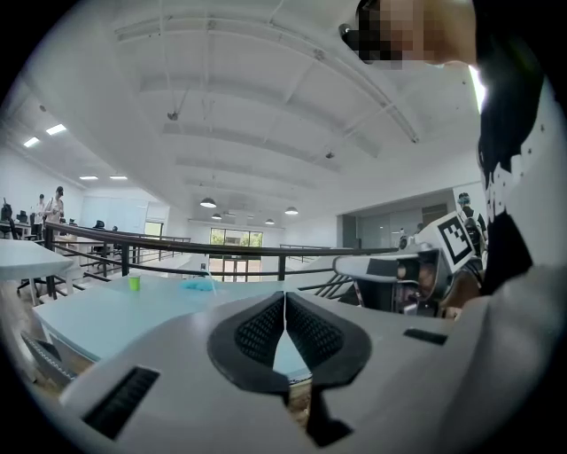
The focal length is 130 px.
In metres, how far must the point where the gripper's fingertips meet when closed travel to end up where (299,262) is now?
7.271

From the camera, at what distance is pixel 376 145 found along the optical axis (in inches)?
119.35

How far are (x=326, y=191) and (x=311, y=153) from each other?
2029 mm

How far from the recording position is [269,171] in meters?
5.253

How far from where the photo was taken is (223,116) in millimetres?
2580

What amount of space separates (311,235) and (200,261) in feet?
23.406

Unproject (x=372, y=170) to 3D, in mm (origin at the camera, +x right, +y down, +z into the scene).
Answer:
(2845, -1771, 3603)

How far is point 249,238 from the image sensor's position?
7235mm

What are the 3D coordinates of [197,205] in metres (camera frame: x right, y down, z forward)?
(-4.674, -1.171, 6.596)

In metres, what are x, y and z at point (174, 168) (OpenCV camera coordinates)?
(-4.184, -2.251, 4.167)

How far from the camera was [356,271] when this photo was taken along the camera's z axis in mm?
152

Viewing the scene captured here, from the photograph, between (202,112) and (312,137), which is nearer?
(202,112)

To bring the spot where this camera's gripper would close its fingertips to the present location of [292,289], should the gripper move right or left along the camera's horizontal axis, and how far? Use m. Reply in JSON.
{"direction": "right", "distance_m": 0.069}

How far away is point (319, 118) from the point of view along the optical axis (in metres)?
2.491

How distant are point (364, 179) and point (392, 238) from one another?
2725 mm

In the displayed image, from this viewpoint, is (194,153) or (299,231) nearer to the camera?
(194,153)

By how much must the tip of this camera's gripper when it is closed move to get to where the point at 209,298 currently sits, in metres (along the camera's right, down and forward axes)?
(-0.408, 0.341, 0.523)

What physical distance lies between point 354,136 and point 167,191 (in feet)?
20.672

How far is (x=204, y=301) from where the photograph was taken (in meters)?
0.594

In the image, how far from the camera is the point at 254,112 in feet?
8.256

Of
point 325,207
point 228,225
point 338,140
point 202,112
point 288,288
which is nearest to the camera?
point 288,288

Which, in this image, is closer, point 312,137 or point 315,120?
point 315,120

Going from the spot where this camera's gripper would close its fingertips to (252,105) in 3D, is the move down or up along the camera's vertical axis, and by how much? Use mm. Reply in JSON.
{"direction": "up", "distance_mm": 2714}

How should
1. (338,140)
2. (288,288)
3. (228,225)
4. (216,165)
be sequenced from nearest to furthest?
(288,288), (338,140), (216,165), (228,225)

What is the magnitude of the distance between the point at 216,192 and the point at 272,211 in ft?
10.527

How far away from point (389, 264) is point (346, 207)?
512.6 centimetres

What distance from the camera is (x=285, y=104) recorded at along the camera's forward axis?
2191 millimetres
